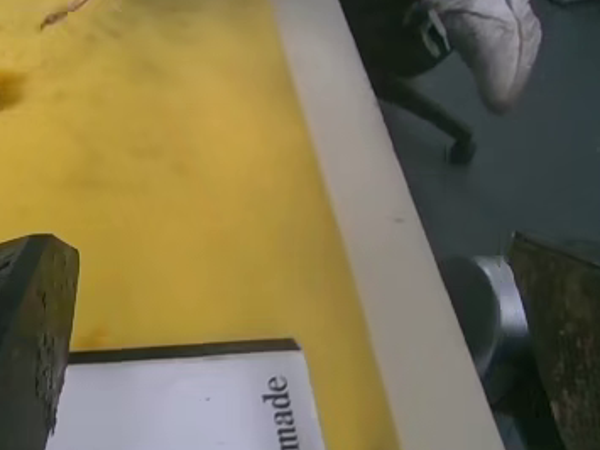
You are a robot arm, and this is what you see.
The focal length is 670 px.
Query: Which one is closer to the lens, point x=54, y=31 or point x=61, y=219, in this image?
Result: point x=61, y=219
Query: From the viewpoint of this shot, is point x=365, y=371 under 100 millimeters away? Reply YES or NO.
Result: NO
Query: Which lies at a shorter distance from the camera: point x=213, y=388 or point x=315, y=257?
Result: point x=213, y=388
